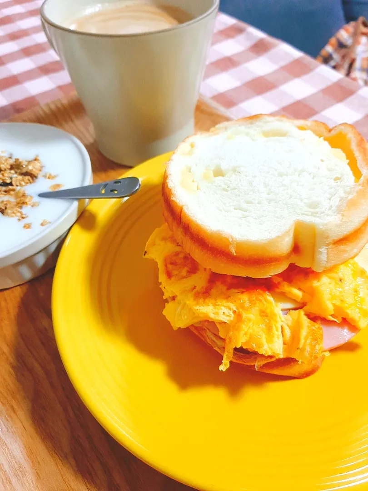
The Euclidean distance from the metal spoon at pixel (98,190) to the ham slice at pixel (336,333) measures 6 inches.
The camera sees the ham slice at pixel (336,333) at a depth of 10 inches.
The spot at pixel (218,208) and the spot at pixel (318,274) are 2 inches apart.
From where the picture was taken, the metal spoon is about 12 inches away.
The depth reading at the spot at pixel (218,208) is 11 inches.
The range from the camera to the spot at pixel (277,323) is 10 inches.
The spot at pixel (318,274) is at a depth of 10 inches.
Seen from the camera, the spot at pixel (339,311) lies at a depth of 10 inches.
